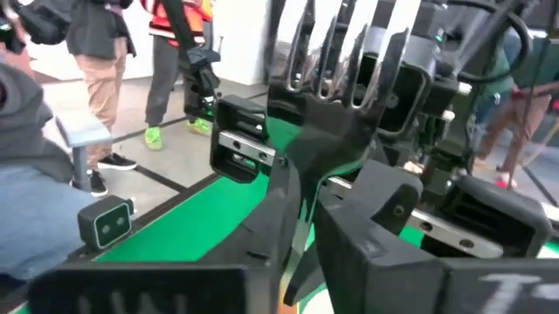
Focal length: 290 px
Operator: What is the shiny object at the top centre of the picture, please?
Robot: A fork.
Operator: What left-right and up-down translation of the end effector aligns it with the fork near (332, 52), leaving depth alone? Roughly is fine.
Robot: Right by 9 mm, up by 54 mm.
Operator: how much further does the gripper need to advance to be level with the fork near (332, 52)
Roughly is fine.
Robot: 11 mm.
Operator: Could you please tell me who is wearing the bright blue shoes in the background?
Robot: The bright shoes in the background are actually yellow-green, not blue, and are worn by the person in dark trousers.
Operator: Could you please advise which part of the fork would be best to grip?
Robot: By its handle, avoiding the tines.
